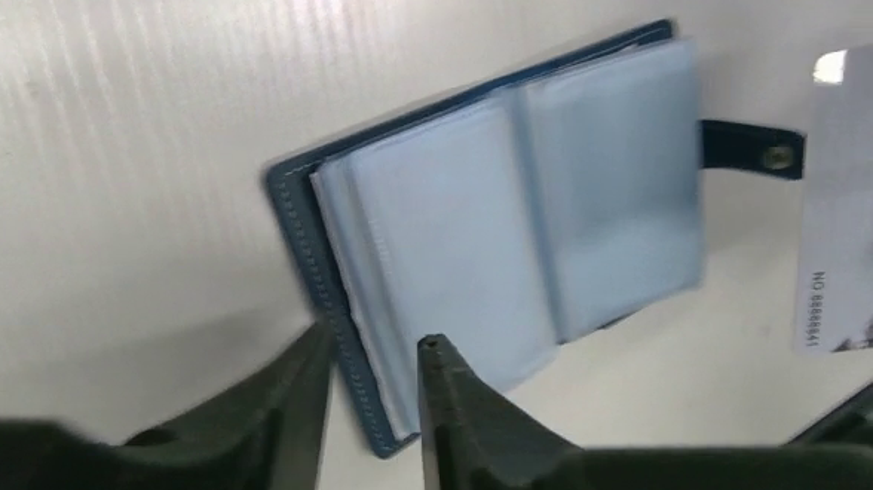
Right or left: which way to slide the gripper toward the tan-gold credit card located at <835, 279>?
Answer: Right.
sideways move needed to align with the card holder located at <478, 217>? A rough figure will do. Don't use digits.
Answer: Three centimetres right.
